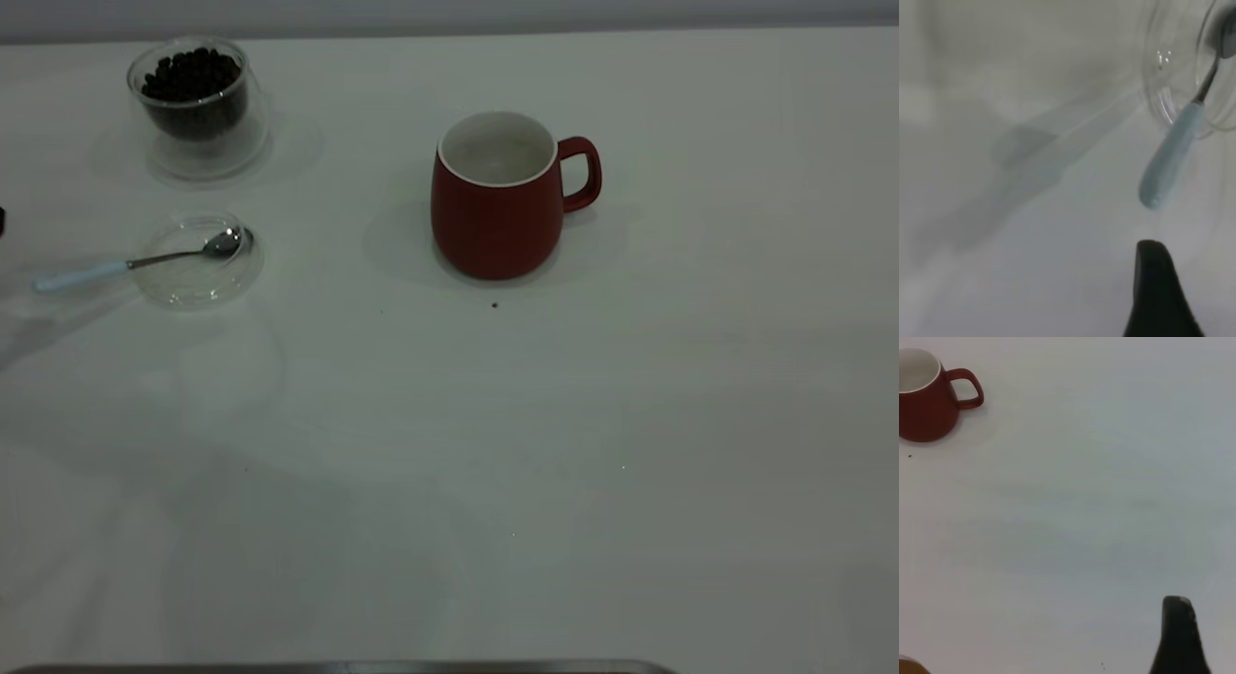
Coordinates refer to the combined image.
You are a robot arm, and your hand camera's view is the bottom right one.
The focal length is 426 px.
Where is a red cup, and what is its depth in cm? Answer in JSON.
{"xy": [922, 400], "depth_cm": 49.6}
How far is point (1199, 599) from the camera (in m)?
0.476
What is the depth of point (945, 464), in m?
0.546
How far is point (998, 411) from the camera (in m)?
0.596
